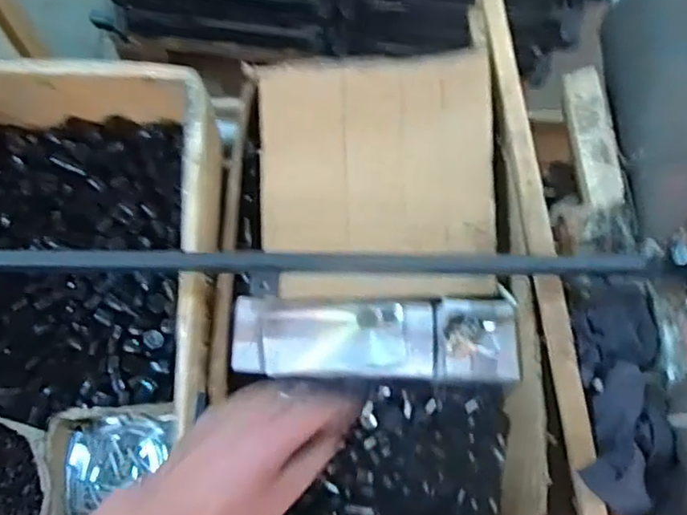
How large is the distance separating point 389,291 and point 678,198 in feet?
0.989

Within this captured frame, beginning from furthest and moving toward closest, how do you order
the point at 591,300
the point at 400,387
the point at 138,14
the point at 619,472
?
the point at 138,14 → the point at 400,387 → the point at 591,300 → the point at 619,472

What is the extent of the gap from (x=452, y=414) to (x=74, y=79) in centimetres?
58.4

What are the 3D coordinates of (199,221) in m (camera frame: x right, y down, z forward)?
(-0.150, -0.037, 0.658)

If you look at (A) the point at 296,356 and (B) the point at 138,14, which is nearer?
(A) the point at 296,356

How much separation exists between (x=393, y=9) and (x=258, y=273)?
3.411 ft

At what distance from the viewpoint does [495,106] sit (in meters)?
0.711

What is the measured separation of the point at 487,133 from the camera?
0.707m

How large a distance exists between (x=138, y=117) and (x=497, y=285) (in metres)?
0.489

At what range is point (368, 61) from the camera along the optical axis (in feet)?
2.427

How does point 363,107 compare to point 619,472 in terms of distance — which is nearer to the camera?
point 619,472

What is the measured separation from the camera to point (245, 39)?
1618 millimetres

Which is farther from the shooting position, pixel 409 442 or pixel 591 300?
pixel 409 442

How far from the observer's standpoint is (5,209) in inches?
30.55

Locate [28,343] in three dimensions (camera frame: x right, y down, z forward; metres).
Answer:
(-0.380, 0.104, 0.741)

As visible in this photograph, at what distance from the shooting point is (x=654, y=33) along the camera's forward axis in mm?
705

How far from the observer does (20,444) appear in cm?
68.5

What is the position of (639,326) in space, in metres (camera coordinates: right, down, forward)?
(0.287, 0.068, 0.647)

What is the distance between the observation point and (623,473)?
59.3cm

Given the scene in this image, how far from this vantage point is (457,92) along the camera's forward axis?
0.719 metres

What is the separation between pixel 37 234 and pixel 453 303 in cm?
50.7

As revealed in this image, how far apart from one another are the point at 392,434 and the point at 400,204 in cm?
26.6

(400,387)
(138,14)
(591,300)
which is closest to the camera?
(591,300)
